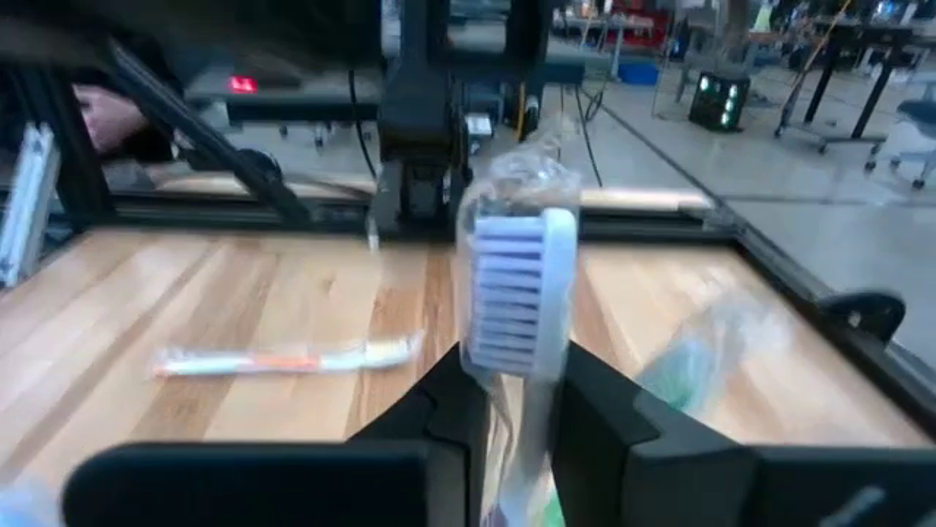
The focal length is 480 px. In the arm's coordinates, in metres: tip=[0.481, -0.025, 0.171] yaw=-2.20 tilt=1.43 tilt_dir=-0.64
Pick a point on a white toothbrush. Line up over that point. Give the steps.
White toothbrush: at (515, 316)
Where the gripper would land: below the image
Error right in the image ~ -0.004 m
Error up in the image ~ -0.020 m, ignoring height (the point only appears above the landing spot because of the viewpoint)
Image right, in the arm's axes = (cos(yaw), sin(yaw)) = (cos(-2.20), sin(-2.20)) = (-0.589, -0.808)
Image up, in the arm's axes = (-sin(yaw), cos(yaw)) = (0.808, -0.589)
Move = error right * image right + error up * image up = -0.004 * (-0.589, -0.808) + (-0.020) * (0.808, -0.589) = (-0.014, 0.015) m
Goal = tip + move = (0.481, -0.025) + (-0.014, 0.015) = (0.467, -0.010) m
Length of the move = sqrt((-0.014)**2 + 0.015**2) = 0.021 m
Lined up before moving (within 0.02 m)? 0.021 >= 0.02, so no
